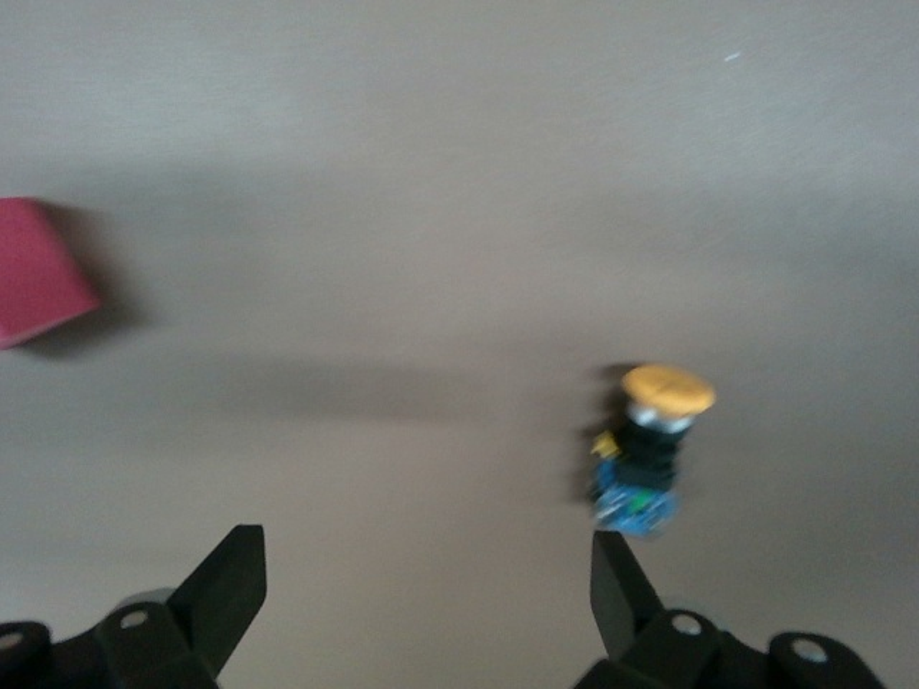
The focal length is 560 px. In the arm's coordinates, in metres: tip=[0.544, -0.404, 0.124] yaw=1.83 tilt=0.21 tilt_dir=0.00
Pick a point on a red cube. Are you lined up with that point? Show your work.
Red cube: pixel (46, 293)
Where the gripper would land: (457, 399)
Offset right in the image: about -0.183 m
Offset up in the image: about 0.064 m
Image right, in the arm's axes = (cos(yaw), sin(yaw)) = (cos(1.83), sin(1.83)) = (-0.256, 0.967)
Image up, in the arm's axes = (-sin(yaw), cos(yaw)) = (-0.967, -0.256)
Move = offset right * image right + offset up * image up = -0.183 * (-0.256, 0.967) + 0.064 * (-0.967, -0.256) = (-0.015, -0.193) m
Goal = tip + move = (0.544, -0.404) + (-0.015, -0.193) = (0.529, -0.597) m
Distance to move = sqrt((-0.015)^2 + (-0.193)^2) = 0.194 m
Lined up (within 0.02 m)? 0.194 >= 0.02, so no
